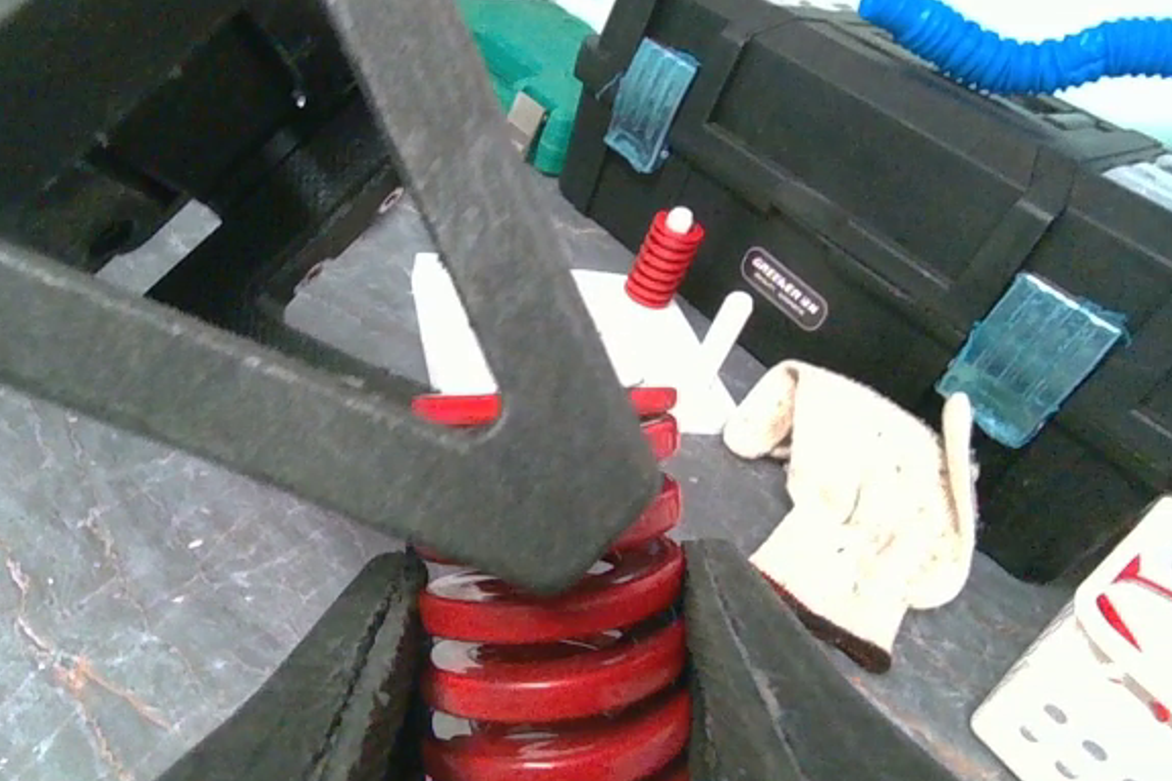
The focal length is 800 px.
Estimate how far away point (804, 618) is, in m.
0.32
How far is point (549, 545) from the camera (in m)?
0.07
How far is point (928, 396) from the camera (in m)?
0.38
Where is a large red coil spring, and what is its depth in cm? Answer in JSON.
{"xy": [555, 694], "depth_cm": 7.5}
